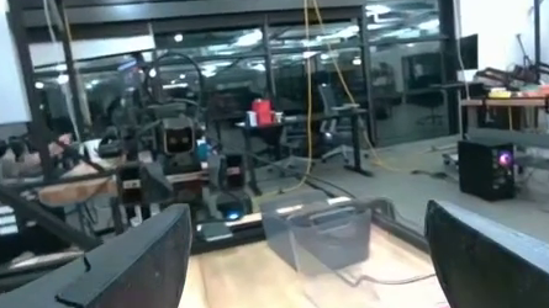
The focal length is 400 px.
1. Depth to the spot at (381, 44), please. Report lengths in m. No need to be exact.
Somewhere near 4.8 m.
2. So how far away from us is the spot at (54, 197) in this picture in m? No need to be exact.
Its depth is about 1.6 m.
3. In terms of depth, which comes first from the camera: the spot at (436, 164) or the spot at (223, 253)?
Going with the spot at (223, 253).
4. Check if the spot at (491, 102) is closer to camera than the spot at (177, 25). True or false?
True.
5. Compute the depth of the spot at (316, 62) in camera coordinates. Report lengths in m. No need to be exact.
Around 4.7 m.
